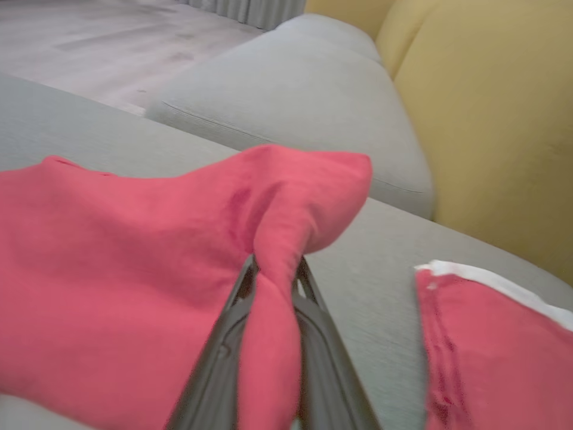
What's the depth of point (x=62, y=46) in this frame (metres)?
1.421m
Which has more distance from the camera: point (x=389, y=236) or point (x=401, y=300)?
point (x=389, y=236)
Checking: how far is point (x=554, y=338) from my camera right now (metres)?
0.204m
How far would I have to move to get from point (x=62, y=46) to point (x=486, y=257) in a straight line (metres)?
1.924m
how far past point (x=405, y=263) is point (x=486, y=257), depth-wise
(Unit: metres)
0.087m
